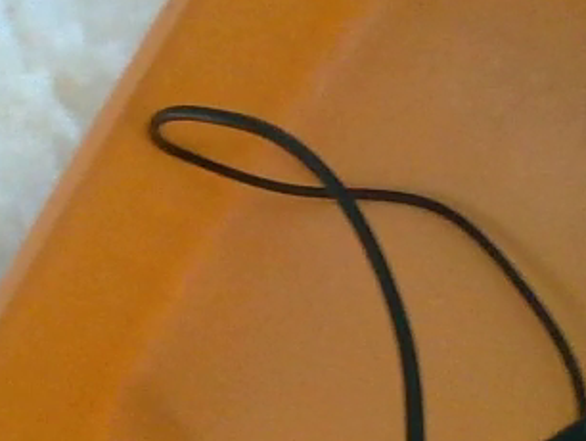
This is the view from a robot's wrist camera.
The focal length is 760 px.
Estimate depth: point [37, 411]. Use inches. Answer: 7.9 in
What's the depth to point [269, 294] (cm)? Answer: 22.5 cm
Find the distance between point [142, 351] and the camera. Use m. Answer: 0.229 m
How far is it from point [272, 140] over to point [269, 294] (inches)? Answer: 1.8 in
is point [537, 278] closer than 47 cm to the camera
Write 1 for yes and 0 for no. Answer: 1
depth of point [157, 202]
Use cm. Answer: 20.5 cm
